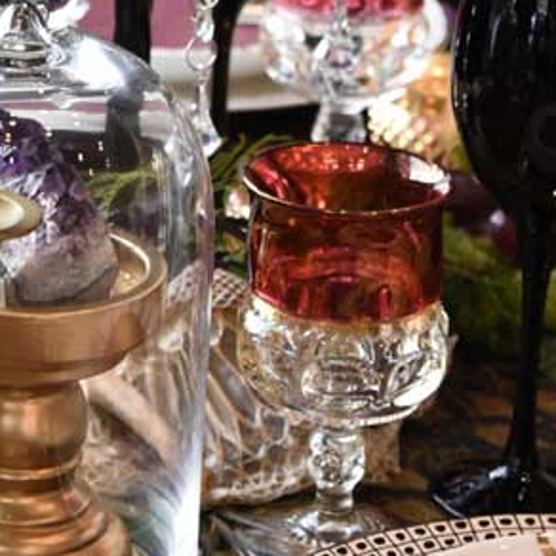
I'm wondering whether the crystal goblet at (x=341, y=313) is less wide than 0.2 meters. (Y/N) Y.
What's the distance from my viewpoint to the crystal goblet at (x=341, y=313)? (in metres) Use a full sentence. The scene depth at the crystal goblet at (x=341, y=313) is 1.26 meters.
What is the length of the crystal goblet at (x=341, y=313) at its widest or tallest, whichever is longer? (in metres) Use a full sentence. Physically, the crystal goblet at (x=341, y=313) is about 0.15 meters in length.
